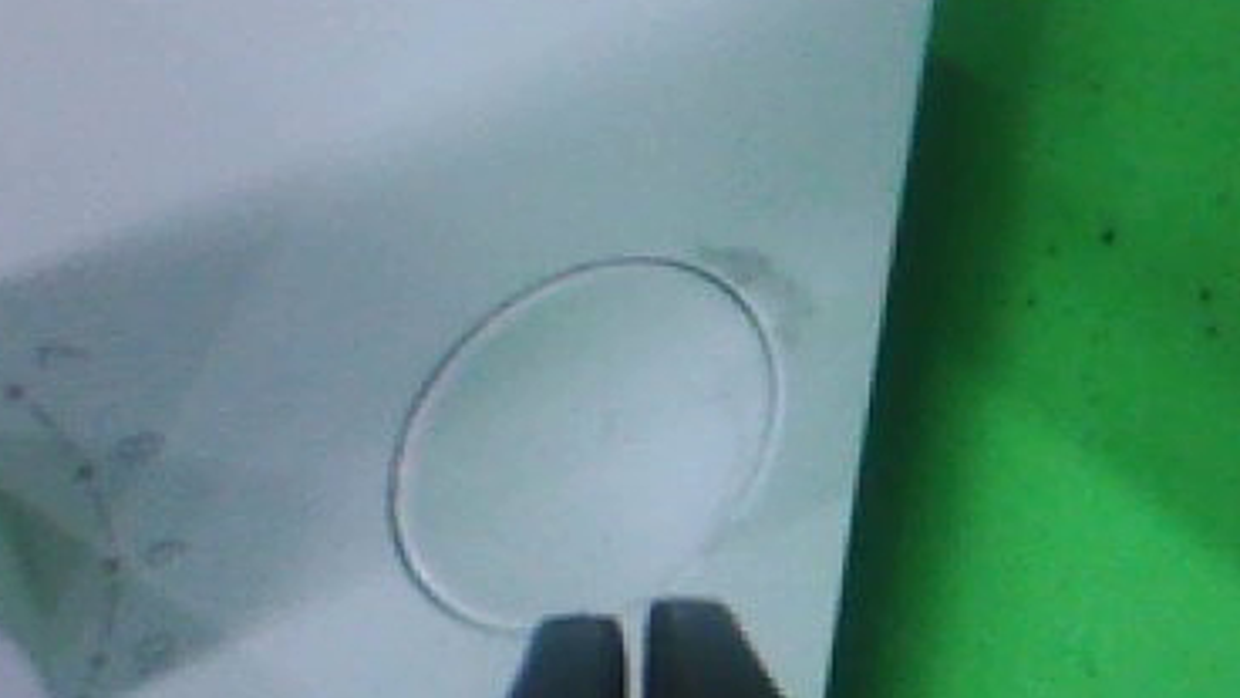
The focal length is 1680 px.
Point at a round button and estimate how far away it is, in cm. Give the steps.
Pixel: (591, 440)
Endpoints: (430, 599), (737, 291)
Size in the image = sqrt((737 - 430)^2 + (599 - 291)^2) = 435 px
Real size: about 3.5 cm
Depth = focal length * real size / size in the image = 1680 * 3.5 / 435 = 13.5 cm
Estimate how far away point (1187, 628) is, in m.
0.139
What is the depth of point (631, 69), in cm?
12.1
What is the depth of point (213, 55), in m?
0.107
